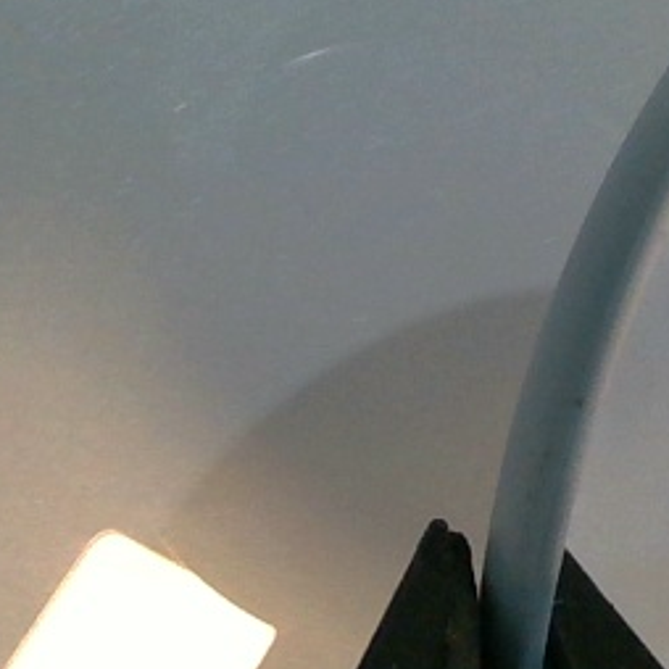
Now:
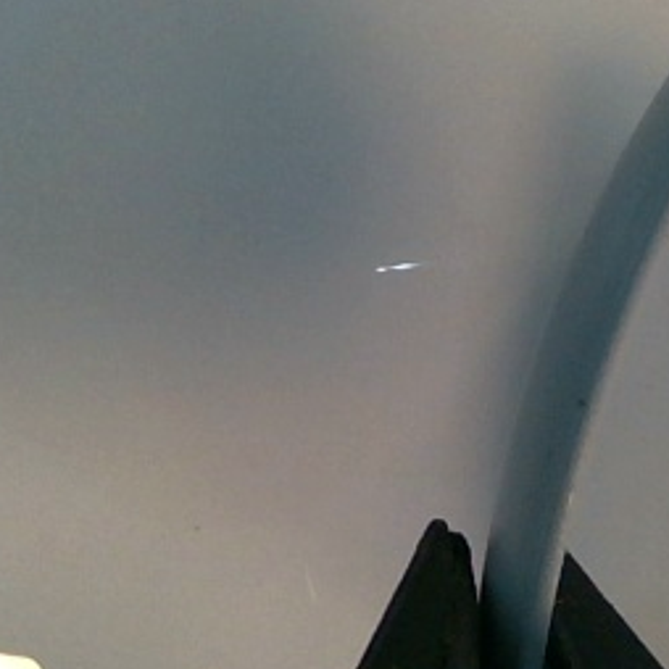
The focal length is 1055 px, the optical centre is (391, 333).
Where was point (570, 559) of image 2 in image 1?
on the gripper
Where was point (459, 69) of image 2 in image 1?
out of view
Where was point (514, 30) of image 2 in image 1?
out of view
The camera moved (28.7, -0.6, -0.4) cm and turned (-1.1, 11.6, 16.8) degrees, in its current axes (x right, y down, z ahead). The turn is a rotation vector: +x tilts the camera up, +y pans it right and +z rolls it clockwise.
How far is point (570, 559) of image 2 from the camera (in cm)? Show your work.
In image 1: it moves with the camera, so can't triangulate
Estimated depth ≈ 9.1 cm
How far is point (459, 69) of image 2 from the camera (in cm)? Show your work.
In image 1: out of view, so can't triangulate
Estimated depth ≈ 46.8 cm
